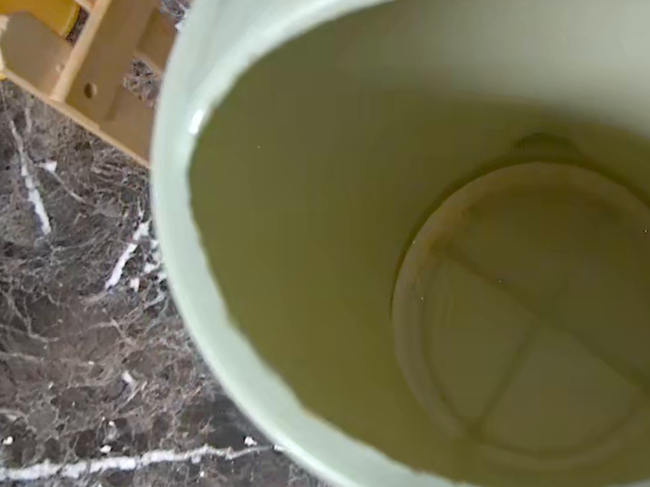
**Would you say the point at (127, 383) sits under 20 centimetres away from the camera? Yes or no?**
No.

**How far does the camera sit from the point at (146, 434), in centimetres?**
Approx. 37.4 centimetres.

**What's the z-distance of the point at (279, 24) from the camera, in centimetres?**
Approx. 7.8 centimetres.

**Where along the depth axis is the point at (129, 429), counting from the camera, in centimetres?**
Approx. 37.8 centimetres.

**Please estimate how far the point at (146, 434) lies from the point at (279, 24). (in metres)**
Approx. 0.326 metres.

